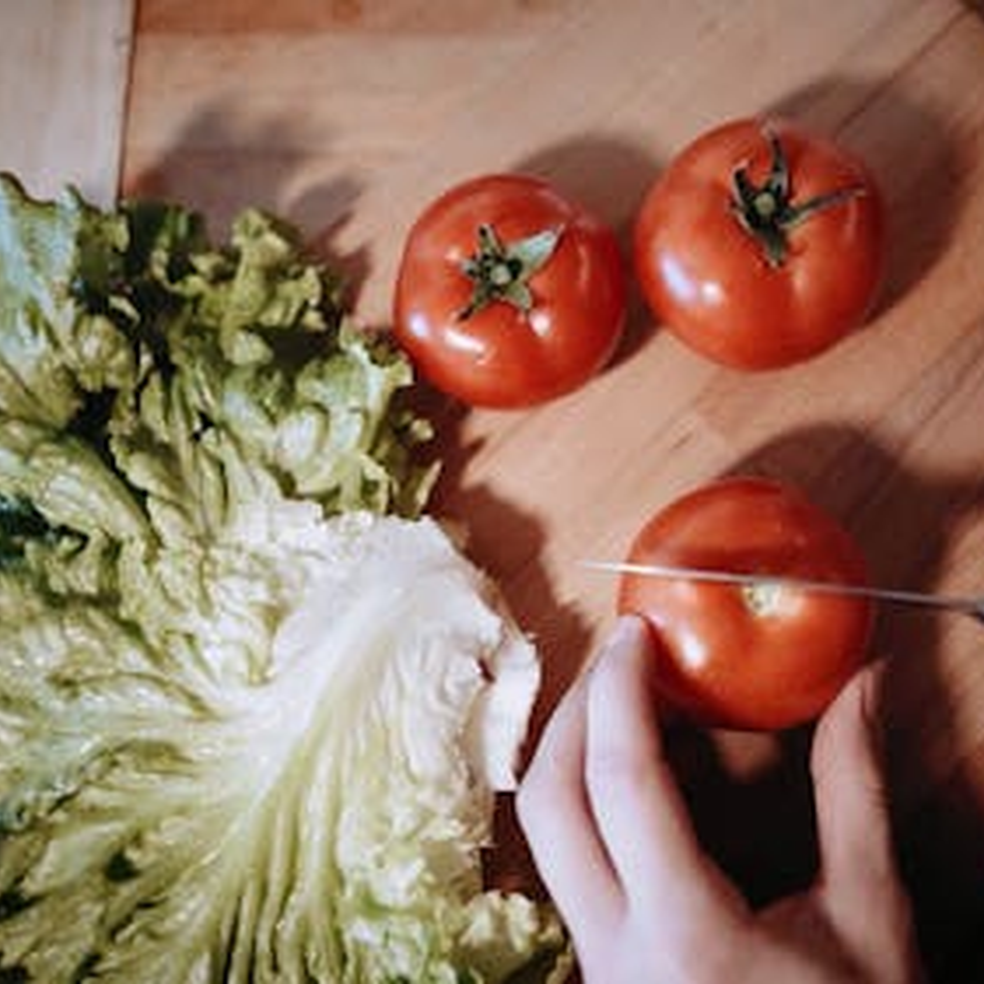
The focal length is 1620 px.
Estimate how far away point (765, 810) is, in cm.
46.5
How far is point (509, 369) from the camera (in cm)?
46.2
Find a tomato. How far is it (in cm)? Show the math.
Pixel: (761, 243)
Endpoints: (656, 316), (866, 169)
Span in the image = sqrt((866 - 656)^2 + (316 - 169)^2) = 256 px
Actual span: about 7.2 cm
Depth = focal length * actual span / span in the image = 1620 * 7.2 / 256 = 45.6 cm
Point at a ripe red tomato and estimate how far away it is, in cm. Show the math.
Pixel: (751, 621)
Endpoints: (709, 484), (789, 726)
Span in the image = sqrt((789 - 709)^2 + (726 - 484)^2) = 255 px
Actual span: about 6.9 cm
Depth = focal length * actual span / span in the image = 1620 * 6.9 / 255 = 43.8 cm
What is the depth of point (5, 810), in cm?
42.3
